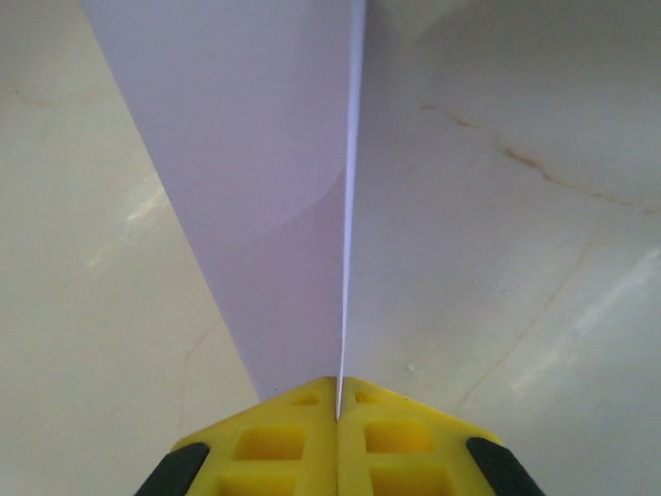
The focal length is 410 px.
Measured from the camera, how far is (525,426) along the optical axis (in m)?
0.102

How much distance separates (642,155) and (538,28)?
0.134 ft

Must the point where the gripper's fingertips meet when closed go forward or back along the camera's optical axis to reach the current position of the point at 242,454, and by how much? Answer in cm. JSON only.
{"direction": "back", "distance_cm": 3.1}

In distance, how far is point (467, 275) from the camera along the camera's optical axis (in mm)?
105

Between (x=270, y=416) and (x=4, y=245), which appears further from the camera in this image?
(x=4, y=245)

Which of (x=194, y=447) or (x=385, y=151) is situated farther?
(x=385, y=151)

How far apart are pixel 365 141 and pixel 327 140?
0.010 meters

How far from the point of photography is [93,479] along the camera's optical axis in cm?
12.3

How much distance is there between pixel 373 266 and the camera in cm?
10.9

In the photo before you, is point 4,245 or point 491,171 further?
point 4,245

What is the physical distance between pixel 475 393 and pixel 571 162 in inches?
2.49

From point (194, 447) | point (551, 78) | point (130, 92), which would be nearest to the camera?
point (194, 447)

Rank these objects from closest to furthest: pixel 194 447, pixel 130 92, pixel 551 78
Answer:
pixel 194 447 → pixel 551 78 → pixel 130 92

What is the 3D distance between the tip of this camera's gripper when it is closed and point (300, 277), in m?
0.034

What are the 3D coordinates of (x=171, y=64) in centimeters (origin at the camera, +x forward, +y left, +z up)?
(11.9, 4.7, 5.4)

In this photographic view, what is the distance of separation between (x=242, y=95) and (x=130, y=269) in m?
0.061

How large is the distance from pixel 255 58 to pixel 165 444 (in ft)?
0.378

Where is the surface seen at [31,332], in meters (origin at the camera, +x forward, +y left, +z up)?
(0.127, 0.095, -0.027)

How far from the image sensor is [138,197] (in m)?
0.121

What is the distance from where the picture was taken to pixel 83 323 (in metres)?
0.124

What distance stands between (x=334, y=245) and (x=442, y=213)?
3.0cm

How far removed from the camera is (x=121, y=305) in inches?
4.79

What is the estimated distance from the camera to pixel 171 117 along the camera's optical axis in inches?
4.69

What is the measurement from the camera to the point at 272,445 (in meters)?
0.072

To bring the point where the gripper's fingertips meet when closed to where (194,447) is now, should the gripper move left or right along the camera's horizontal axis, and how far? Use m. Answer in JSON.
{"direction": "left", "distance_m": 0.023}

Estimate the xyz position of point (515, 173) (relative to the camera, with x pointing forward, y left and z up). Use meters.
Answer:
(0.103, -0.047, 0.019)

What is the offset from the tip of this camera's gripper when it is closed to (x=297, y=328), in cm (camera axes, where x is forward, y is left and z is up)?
(1.9, 1.1, 1.3)
